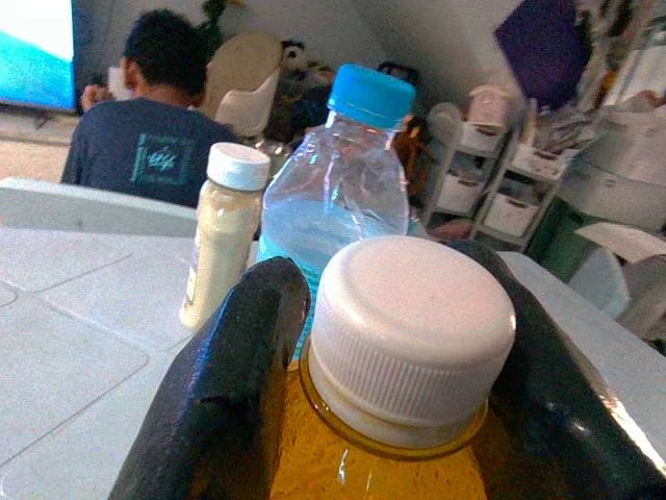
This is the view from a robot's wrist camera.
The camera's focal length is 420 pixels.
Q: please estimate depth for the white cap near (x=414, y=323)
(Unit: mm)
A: 56
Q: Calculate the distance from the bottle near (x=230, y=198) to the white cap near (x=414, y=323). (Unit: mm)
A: 233
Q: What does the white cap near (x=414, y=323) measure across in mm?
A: 27
